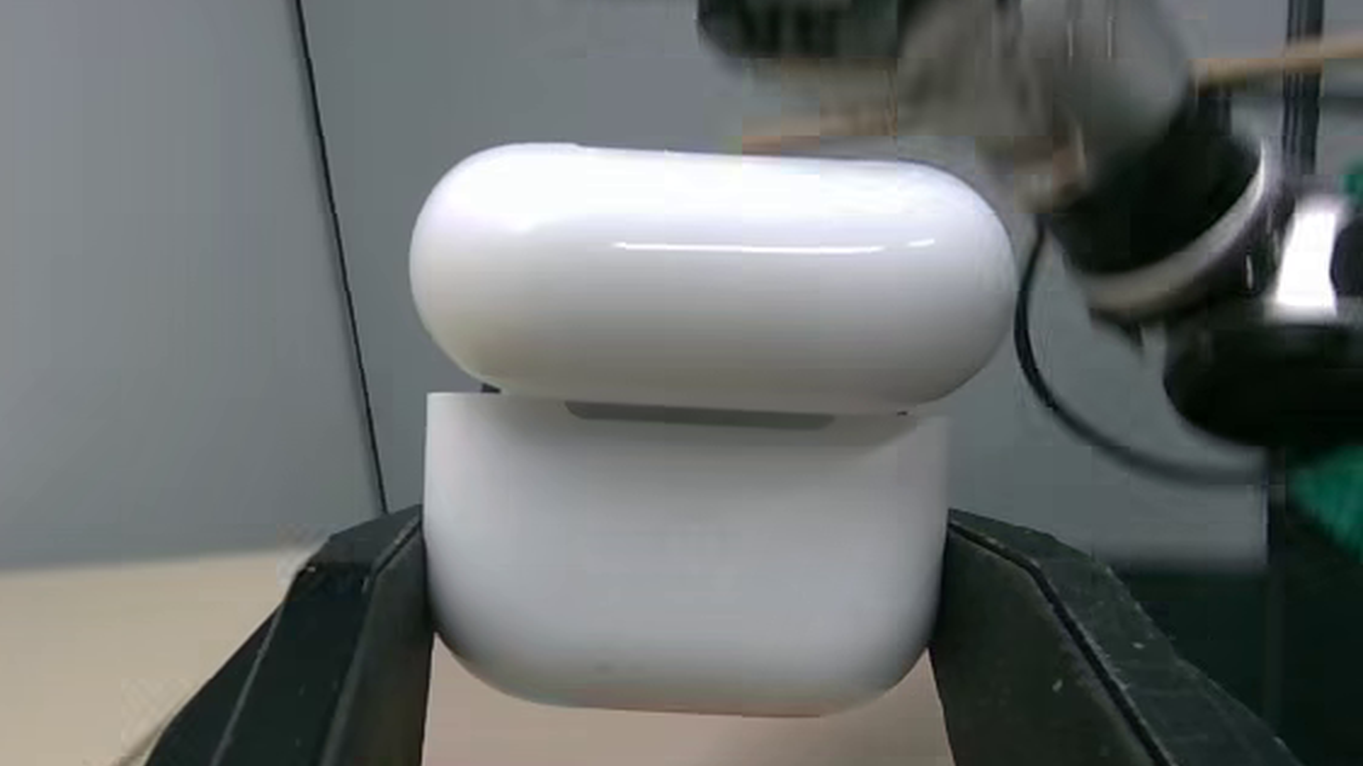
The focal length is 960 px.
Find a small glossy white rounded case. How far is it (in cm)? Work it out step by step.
Position in the image: (692, 515)
Edges: (690, 711), (718, 159)
Size in pixels = sqrt((718 - 690)**2 + (711 - 159)**2) = 553 px
Physical size ~ 5.0 cm
Depth = focal length * physical size / size in pixels = 960 * 5.0 / 553 = 8.7 cm
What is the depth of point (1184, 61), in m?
0.270
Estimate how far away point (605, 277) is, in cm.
7.5
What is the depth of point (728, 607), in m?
0.088
